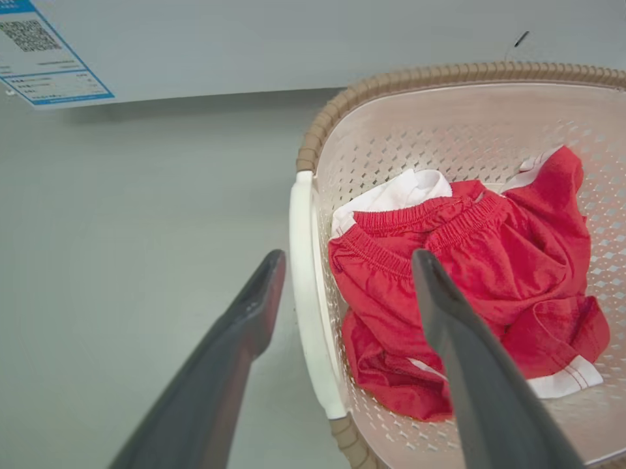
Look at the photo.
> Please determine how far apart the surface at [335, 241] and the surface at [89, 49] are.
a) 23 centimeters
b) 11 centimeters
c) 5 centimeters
a) 23 centimeters
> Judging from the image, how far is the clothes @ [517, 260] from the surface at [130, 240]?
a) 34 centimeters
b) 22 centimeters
a) 34 centimeters
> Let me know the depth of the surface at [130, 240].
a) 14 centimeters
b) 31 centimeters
b) 31 centimeters
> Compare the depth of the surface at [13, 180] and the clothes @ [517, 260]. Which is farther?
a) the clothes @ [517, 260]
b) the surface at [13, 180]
b) the surface at [13, 180]
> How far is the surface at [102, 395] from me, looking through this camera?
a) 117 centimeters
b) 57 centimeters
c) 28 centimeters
c) 28 centimeters
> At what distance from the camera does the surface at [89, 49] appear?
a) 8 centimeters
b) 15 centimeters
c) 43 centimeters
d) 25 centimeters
d) 25 centimeters
